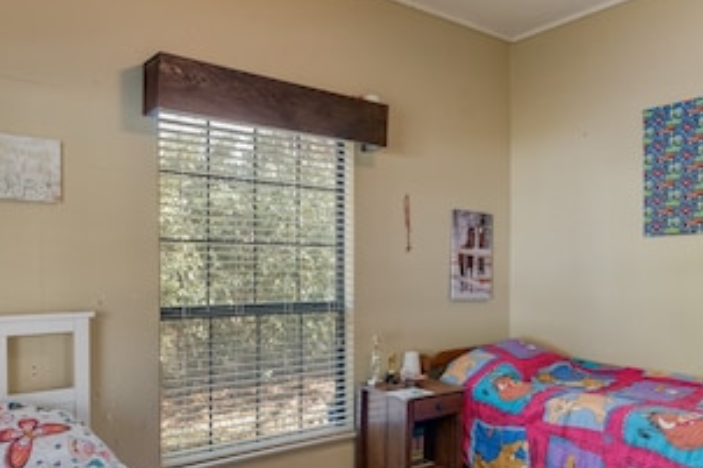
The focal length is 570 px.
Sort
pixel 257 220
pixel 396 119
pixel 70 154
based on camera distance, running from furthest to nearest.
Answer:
pixel 396 119 → pixel 257 220 → pixel 70 154

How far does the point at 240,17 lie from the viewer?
2910 mm

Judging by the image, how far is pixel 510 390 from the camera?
3.11 meters

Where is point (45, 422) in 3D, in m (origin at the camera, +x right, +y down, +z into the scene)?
(-1.08, 0.66, 1.85)

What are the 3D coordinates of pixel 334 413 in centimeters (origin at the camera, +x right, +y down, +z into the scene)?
(-12, 102, 313)

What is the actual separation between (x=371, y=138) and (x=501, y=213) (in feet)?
4.59

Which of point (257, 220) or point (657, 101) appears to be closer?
point (257, 220)

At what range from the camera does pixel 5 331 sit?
6.63 ft

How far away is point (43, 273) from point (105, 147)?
597 millimetres

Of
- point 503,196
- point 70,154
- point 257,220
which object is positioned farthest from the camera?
point 503,196

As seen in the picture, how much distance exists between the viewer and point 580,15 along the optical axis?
3.93 m

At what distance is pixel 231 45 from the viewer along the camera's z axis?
113 inches

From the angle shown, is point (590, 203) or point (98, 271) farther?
point (590, 203)

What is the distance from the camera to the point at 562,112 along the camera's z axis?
398cm

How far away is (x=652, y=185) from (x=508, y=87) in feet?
4.07

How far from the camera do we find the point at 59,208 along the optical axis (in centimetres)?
226

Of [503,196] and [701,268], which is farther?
[503,196]

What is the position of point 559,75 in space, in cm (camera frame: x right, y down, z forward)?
(132, -101, 402)

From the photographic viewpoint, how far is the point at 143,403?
2.40 metres

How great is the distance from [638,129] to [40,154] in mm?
3236

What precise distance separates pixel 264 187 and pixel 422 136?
1213 mm

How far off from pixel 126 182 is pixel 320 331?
128cm

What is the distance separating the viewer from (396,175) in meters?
3.48
